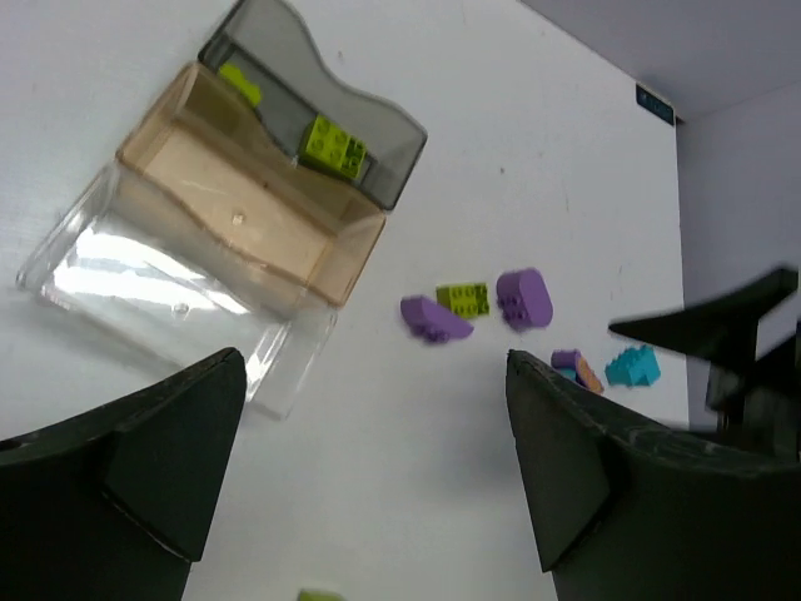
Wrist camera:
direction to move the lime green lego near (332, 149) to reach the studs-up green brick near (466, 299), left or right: right
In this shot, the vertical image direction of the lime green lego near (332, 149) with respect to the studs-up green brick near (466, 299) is up.
